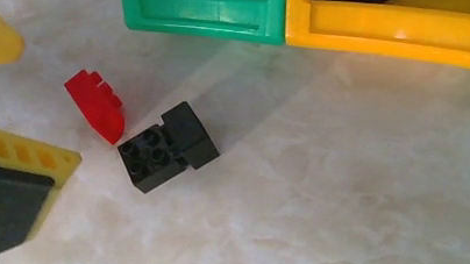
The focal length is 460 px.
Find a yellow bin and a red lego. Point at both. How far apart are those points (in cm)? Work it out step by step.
Yellow bin: at (460, 20), depth ≈ 24.1 cm
Red lego: at (100, 105), depth ≈ 31.2 cm
Difference in the image plane ≈ 20.9 cm
Depth difference = 31.2 - 24.1 = 7.1 cm
Total distance = sqrt(difference in the image plane^2 + depth difference^2) = sqrt(20.9^2 + 7.1^2) = 22.1 cm
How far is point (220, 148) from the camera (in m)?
0.30
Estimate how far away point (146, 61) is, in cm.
35.7
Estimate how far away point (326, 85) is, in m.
0.30
